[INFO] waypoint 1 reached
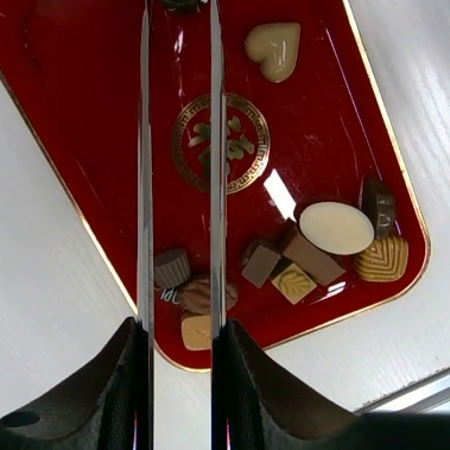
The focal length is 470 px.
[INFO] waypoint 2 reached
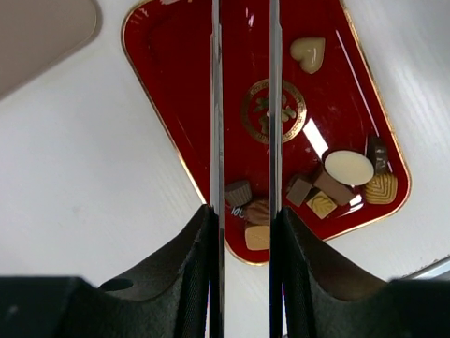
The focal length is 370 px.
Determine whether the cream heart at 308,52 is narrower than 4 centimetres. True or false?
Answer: true
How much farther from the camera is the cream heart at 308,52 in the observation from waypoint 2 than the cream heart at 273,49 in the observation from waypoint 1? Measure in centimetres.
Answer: 5.6
